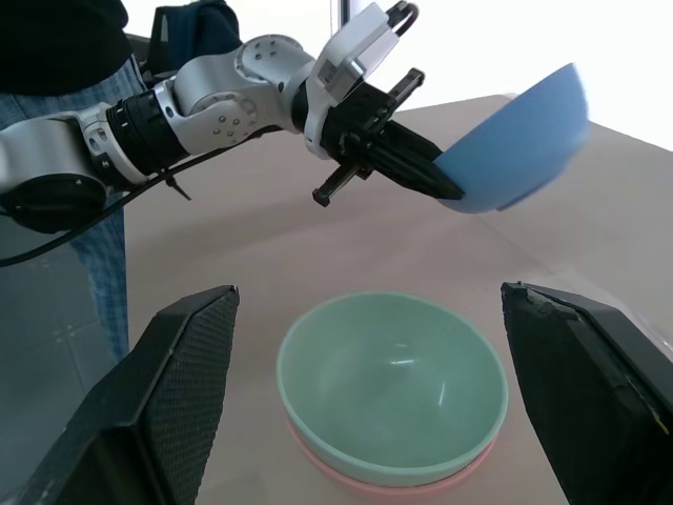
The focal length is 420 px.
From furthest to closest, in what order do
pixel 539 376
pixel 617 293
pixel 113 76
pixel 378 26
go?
pixel 113 76, pixel 617 293, pixel 378 26, pixel 539 376

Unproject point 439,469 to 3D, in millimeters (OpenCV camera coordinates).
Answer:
(52, 104, 196)

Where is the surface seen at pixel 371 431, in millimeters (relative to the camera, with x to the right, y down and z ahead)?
(26, 115, 264)

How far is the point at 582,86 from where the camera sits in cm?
23.6

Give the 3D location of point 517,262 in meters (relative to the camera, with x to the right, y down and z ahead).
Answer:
(0.193, 0.011, 0.427)

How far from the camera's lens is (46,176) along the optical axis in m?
0.285

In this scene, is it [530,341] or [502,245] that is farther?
[502,245]

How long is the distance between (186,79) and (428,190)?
18.8 centimetres

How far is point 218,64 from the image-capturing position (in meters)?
0.299

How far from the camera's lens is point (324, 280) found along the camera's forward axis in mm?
406

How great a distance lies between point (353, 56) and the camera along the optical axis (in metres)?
0.240

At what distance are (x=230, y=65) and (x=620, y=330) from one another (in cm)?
30.2

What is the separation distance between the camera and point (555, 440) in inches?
3.02

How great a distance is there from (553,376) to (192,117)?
0.288 meters

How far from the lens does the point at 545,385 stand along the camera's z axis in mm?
79

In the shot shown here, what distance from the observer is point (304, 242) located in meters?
0.456

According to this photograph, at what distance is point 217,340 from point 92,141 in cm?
27.8

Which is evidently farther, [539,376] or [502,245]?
[502,245]

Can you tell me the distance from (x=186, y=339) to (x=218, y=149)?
0.293 meters

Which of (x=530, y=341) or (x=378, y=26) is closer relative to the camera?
(x=530, y=341)

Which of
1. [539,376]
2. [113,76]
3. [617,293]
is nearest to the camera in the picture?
[539,376]

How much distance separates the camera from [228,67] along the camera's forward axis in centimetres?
29.9

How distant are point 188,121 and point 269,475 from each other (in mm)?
248
